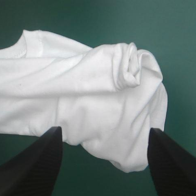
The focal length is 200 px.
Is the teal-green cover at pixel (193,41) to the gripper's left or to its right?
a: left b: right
b
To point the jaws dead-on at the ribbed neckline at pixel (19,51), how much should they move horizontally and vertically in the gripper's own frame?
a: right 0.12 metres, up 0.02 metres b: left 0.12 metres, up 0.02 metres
b
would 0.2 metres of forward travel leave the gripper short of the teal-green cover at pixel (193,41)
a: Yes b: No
b
